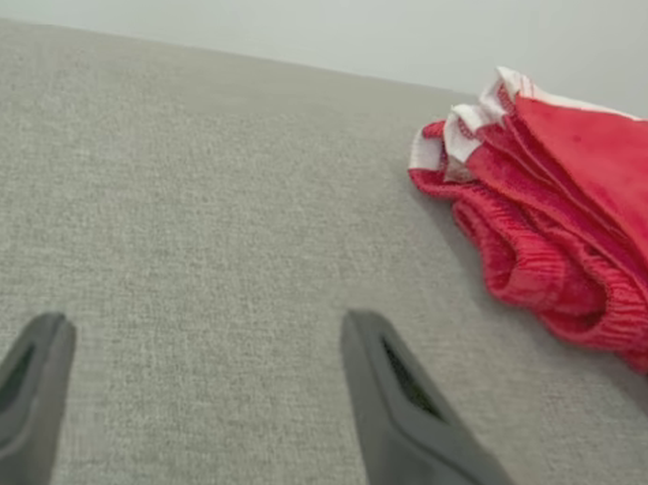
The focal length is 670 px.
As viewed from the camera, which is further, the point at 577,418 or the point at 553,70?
the point at 553,70

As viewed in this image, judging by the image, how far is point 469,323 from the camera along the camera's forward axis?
0.249 metres

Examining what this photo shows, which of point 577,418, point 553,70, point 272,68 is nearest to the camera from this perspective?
point 577,418

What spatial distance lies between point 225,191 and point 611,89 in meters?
0.714

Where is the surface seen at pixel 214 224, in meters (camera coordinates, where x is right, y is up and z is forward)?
(-0.040, 0.007, 0.244)

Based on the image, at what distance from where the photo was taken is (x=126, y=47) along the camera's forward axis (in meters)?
0.370

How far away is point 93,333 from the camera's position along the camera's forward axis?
0.616ft

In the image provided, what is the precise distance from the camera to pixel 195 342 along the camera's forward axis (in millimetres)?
199

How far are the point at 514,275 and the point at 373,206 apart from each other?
66mm

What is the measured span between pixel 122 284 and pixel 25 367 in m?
0.123

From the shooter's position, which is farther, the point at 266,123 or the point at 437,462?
the point at 266,123

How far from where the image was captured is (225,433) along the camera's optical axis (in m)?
0.180

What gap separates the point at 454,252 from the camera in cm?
28.0

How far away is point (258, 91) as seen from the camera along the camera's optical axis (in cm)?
36.1

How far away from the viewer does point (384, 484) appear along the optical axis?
0.085 metres

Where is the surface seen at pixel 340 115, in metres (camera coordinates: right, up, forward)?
(0.007, 0.068, 0.365)

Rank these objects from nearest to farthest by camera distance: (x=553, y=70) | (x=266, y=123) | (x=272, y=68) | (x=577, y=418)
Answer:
(x=577, y=418) < (x=266, y=123) < (x=272, y=68) < (x=553, y=70)

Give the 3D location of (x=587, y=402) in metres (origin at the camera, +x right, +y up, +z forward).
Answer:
(0.083, -0.052, 0.240)

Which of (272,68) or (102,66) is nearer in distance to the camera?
(102,66)

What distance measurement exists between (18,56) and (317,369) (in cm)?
22.8

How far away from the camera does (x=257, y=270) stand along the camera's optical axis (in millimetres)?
232

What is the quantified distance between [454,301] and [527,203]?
0.043m

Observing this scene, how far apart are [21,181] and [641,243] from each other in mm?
210
